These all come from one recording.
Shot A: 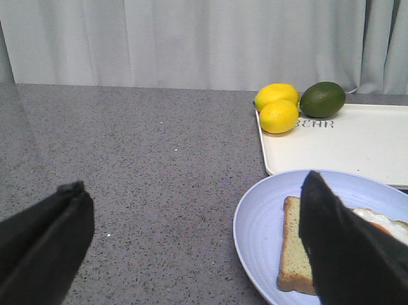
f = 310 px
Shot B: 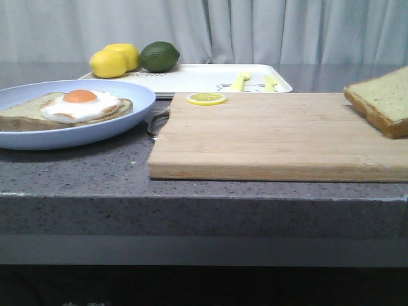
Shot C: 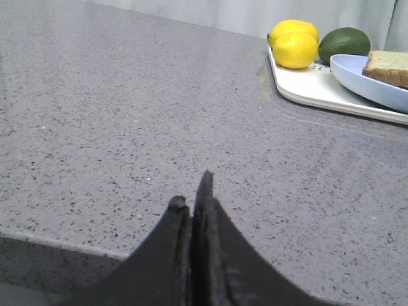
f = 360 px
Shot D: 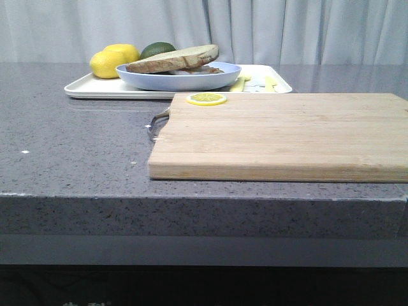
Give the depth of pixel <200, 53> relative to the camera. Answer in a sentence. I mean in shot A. I'd estimate 70.7 cm.
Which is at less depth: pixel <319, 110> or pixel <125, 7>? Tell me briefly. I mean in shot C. Pixel <319, 110>, by the look of it.
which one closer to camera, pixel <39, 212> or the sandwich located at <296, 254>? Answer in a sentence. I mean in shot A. I'd say pixel <39, 212>.
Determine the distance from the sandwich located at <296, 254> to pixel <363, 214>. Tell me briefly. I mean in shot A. Straight line: 9.3 cm.
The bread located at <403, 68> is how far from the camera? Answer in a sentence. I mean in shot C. The depth is 44.1 cm.
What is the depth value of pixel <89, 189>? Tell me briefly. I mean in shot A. Roughly 42.0 cm.
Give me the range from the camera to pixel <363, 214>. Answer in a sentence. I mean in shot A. It's about 33.4 cm away.
